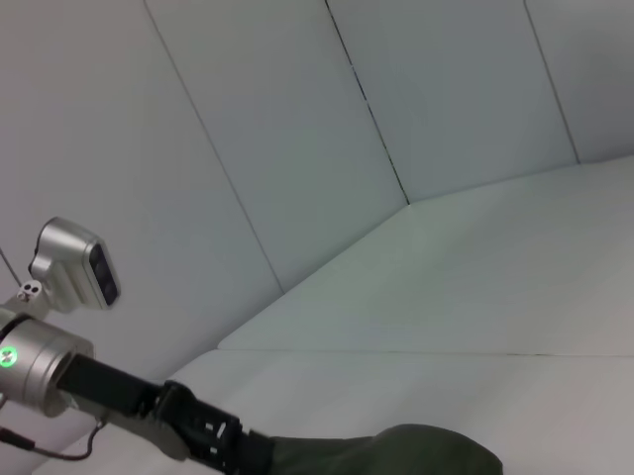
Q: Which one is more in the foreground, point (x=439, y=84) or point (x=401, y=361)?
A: point (x=401, y=361)
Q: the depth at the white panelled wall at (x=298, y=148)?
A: 1.209 metres
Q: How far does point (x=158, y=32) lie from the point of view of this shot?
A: 1.039 metres
